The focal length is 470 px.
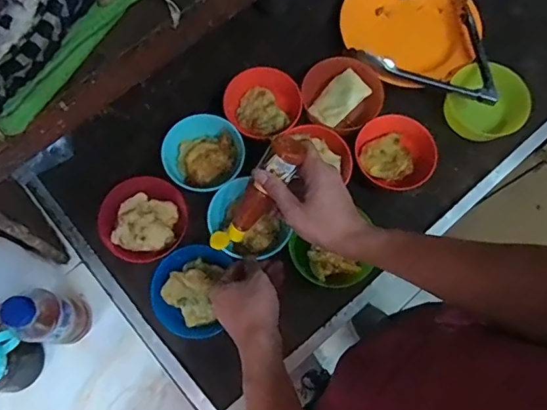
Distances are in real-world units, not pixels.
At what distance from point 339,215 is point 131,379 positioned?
349mm

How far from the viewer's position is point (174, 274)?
2.010 feet

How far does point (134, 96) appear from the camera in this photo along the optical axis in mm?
712

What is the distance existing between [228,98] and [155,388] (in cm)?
42.2

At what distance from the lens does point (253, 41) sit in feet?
2.44

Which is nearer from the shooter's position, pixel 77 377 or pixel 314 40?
pixel 77 377

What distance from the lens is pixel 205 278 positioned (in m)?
0.61

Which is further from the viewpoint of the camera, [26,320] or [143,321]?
[143,321]

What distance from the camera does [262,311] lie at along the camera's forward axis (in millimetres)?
486

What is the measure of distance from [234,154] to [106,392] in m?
0.36

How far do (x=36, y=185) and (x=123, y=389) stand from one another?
0.31m

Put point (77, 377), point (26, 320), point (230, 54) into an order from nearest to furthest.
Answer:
1. point (26, 320)
2. point (77, 377)
3. point (230, 54)

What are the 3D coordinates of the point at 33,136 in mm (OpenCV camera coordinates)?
(-203, -58, 386)

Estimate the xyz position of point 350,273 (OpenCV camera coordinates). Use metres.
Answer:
(0.104, 0.093, 0.633)

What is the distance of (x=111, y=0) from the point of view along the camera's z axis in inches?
14.98

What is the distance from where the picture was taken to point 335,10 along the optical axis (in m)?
0.80

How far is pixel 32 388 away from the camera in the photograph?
582 millimetres

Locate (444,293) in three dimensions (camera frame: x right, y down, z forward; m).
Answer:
(0.169, 0.088, 0.466)

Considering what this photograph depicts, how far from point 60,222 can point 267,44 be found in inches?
16.54

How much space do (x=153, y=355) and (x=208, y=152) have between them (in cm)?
28.7

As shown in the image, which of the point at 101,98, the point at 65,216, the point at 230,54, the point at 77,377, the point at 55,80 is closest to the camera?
the point at 55,80

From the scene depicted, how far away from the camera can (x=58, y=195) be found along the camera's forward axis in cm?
66.8

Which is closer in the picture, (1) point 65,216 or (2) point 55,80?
(2) point 55,80
